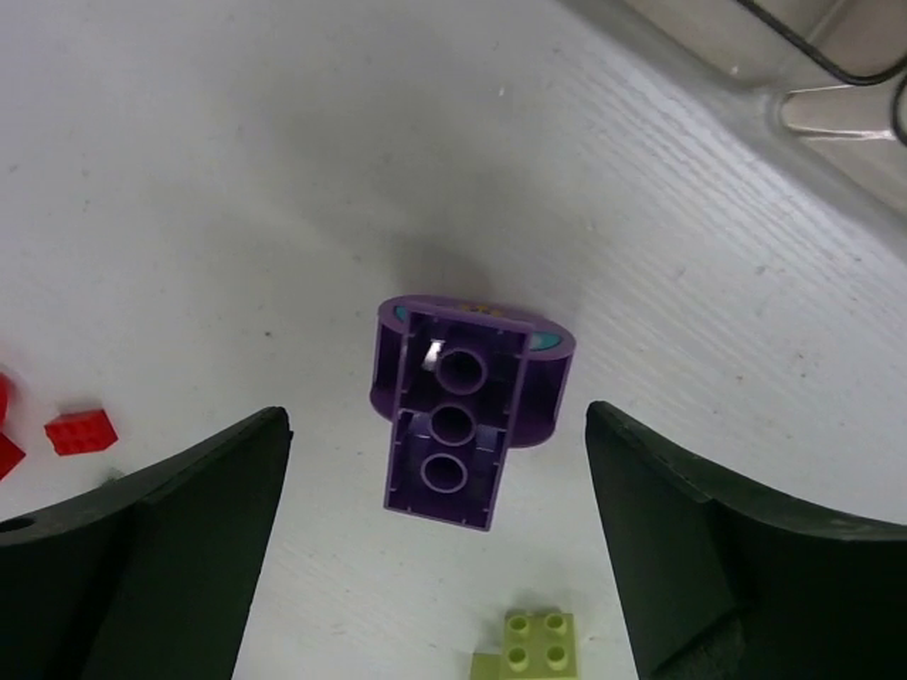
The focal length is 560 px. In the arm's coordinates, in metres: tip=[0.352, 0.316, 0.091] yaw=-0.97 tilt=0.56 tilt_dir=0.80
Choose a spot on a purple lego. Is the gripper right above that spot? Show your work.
Purple lego: pixel (471, 376)
Spot straight below the gripper: (436, 416)
Error right in the image ≈ 0.010 m
Error up in the image ≈ 0.013 m
Image right, in the arm's axes = (cos(yaw), sin(yaw)) = (cos(-0.97), sin(-0.97)) = (0.565, -0.825)
Image up, in the arm's axes = (-sin(yaw), cos(yaw)) = (0.825, 0.565)
Move = error right × image right + error up × image up = 0.010 × (0.565, -0.825) + 0.013 × (0.825, 0.565) = (0.016, -0.001) m
Target = tip + move = (0.352, 0.316) + (0.016, -0.001) = (0.368, 0.315) m
Distance to move = √(0.016² + (-0.001)²) = 0.016 m
Lined up (within 0.02 m)? 0.016 < 0.02, so yes
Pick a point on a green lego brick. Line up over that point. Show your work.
Green lego brick: pixel (540, 643)
Spot straight below the gripper: (436, 416)
Error right in the image ≈ 0.033 m
Error up in the image ≈ -0.131 m
Image right, in the arm's axes = (cos(yaw), sin(yaw)) = (cos(-0.97), sin(-0.97)) = (0.565, -0.825)
Image up, in the arm's axes = (-sin(yaw), cos(yaw)) = (0.825, 0.565)
Move = error right × image right + error up × image up = 0.033 × (0.565, -0.825) + (-0.131) × (0.825, 0.565) = (-0.089, -0.101) m
Target = tip + move = (0.352, 0.316) + (-0.089, -0.101) = (0.263, 0.215) m
Distance to move = √((-0.089)² + (-0.101)²) = 0.135 m
Lined up before the move (within 0.02 m)? 0.135 ≥ 0.02, so no
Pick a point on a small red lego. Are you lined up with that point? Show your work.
Small red lego: pixel (74, 432)
Spot straight below the gripper: (436, 416)
Error right in the image ≈ -0.168 m
Error up in the image ≈ -0.043 m
Image right, in the arm's axes = (cos(yaw), sin(yaw)) = (cos(-0.97), sin(-0.97)) = (0.565, -0.825)
Image up, in the arm's axes = (-sin(yaw), cos(yaw)) = (0.825, 0.565)
Move = error right × image right + error up × image up = -0.168 × (0.565, -0.825) + (-0.043) × (0.825, 0.565) = (-0.130, 0.114) m
Target = tip + move = (0.352, 0.316) + (-0.130, 0.114) = (0.222, 0.430) m
Distance to move = √((-0.130)² + 0.114²) = 0.173 m
Lined up (within 0.02 m)? 0.173 ≥ 0.02, so no
